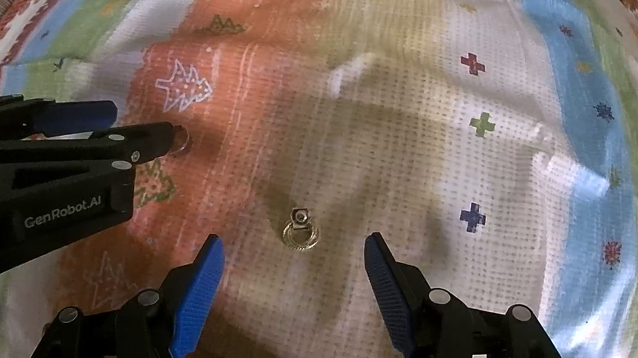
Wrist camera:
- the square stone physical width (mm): 18
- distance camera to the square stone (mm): 147
